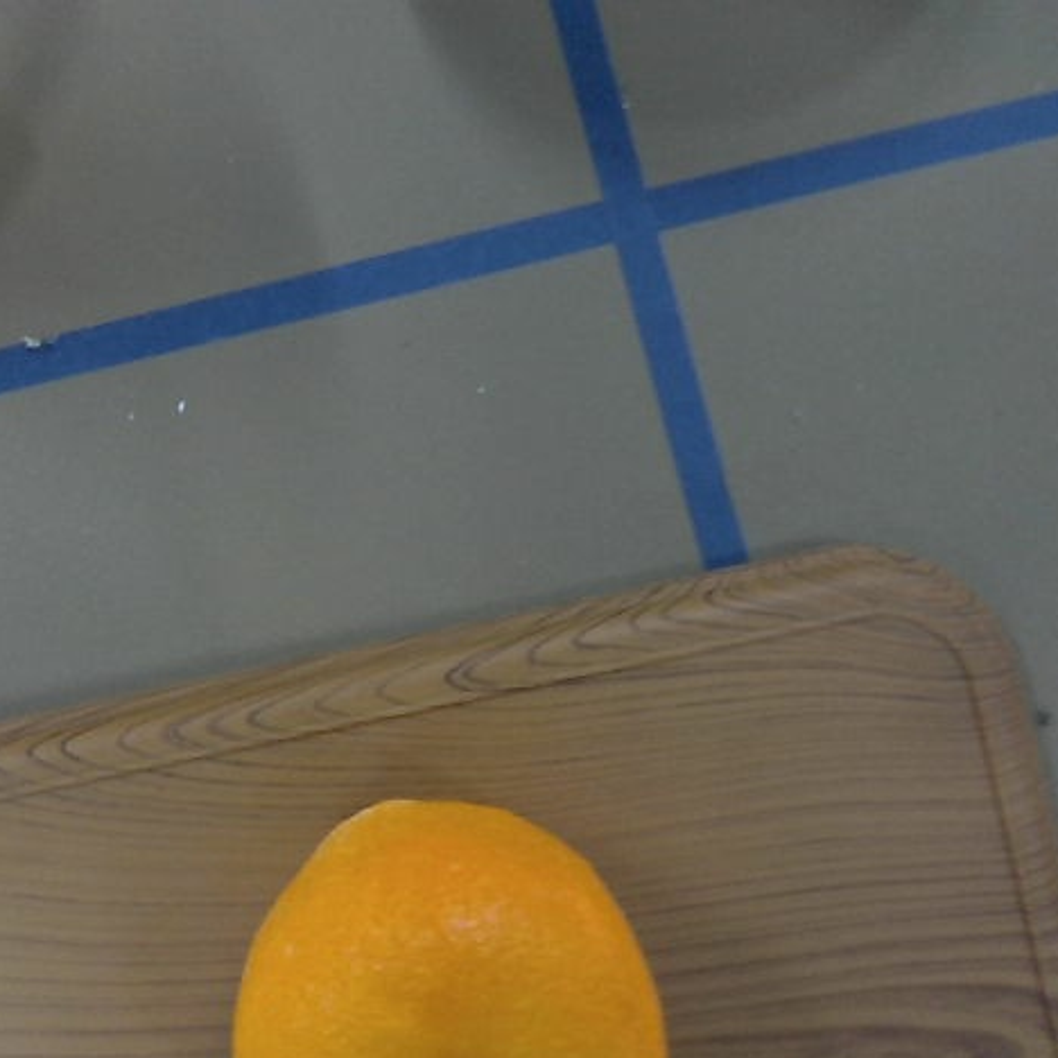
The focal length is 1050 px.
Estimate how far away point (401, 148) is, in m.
0.236
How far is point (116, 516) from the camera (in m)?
0.232
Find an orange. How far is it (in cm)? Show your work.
Location: (444, 948)
Endpoints: (254, 942), (636, 942)
Apparent size = 636 - 254 = 382 px
Actual size ≈ 6.5 cm
Distance from the camera = focal length × actual size / apparent size = 1050 × 6.5 / 382 = 17.9 cm
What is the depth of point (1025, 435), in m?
0.232
